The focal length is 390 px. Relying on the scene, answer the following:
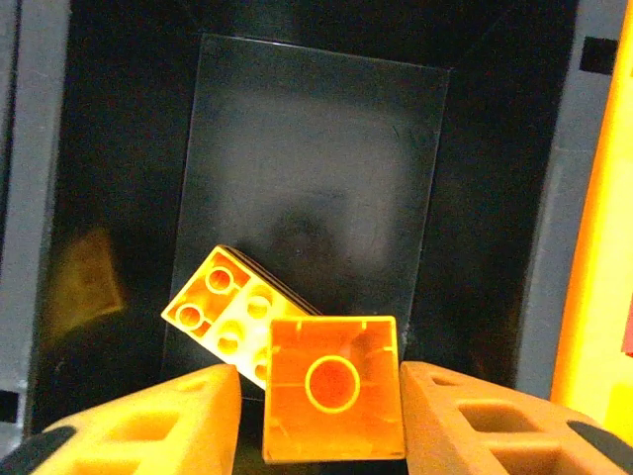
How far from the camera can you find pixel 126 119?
0.105 m

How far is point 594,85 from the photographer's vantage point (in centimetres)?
7.8

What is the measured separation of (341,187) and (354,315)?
5.2 centimetres

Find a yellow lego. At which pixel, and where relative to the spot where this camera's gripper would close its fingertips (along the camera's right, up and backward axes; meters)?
(229, 312), offset (-0.029, 0.010, -0.040)

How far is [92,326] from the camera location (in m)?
0.103

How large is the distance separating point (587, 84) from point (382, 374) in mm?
78

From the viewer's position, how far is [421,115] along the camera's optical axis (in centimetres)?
15.2

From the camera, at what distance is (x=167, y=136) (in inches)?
5.23

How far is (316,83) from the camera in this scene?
15.2 cm

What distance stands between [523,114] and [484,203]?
0.025m

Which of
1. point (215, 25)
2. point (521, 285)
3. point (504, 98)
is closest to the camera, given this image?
point (521, 285)

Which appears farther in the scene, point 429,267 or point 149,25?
point 429,267

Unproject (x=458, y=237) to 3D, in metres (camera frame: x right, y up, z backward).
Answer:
(0.046, 0.001, -0.123)

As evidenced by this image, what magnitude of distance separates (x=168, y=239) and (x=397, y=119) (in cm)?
10.0

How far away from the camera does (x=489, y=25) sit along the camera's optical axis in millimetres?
118

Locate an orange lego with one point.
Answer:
[335, 389]

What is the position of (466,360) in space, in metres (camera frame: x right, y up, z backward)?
(0.042, -0.033, -0.105)

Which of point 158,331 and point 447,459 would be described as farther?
point 158,331

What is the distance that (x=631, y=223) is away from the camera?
0.078 metres
